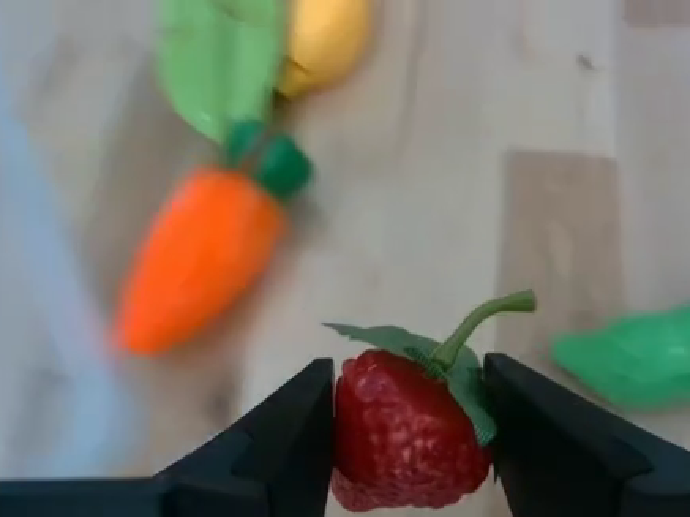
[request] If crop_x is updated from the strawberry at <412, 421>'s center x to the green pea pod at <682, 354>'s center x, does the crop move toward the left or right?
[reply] right
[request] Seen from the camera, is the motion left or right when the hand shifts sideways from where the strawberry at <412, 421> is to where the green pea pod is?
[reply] right
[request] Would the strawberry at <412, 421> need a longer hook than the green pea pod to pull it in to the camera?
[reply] no
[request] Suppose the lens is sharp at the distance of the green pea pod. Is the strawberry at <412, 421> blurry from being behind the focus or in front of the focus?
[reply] in front of the focus
